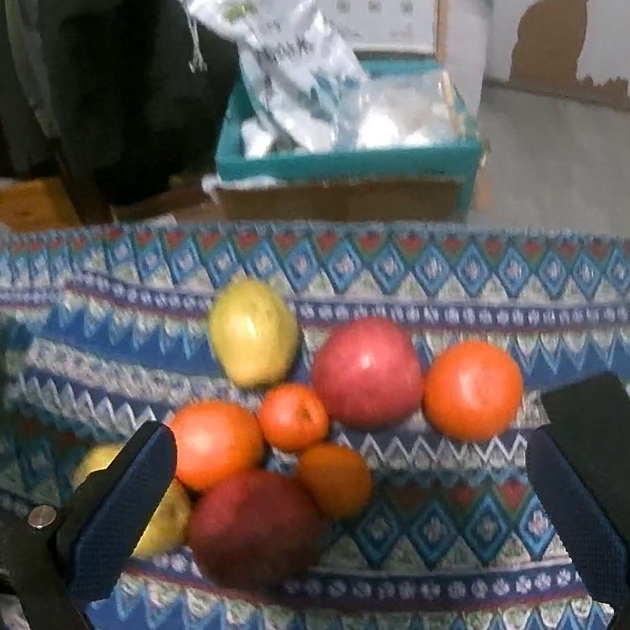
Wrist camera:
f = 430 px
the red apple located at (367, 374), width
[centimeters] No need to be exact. 6
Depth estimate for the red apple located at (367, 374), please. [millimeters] 245
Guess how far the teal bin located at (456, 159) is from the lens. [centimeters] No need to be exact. 52
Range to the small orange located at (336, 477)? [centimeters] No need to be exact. 23
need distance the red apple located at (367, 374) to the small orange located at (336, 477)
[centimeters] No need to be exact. 6
